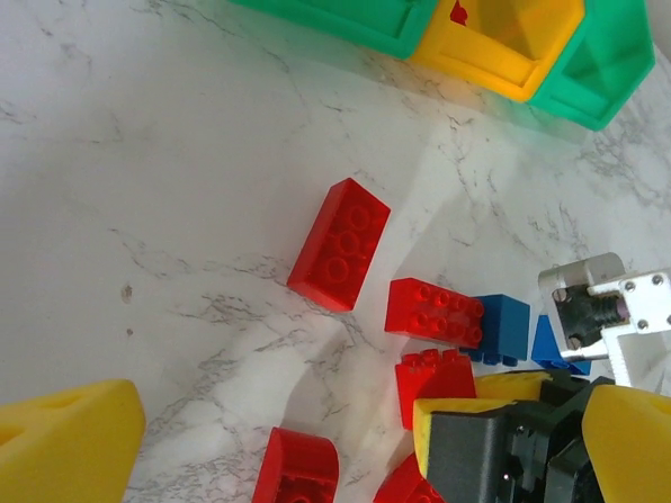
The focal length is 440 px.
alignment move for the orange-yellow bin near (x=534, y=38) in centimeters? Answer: 12.3 centimetres right and 6.1 centimetres up
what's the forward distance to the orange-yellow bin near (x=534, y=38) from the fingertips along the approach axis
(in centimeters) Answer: about 29.7 centimetres
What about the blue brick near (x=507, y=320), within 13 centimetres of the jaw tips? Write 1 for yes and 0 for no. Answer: 0
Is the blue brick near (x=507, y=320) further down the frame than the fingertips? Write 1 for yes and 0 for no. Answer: 0
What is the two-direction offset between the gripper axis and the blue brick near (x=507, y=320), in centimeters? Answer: 9.1 centimetres right and 9.5 centimetres down
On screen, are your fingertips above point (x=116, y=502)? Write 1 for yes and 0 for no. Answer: 1
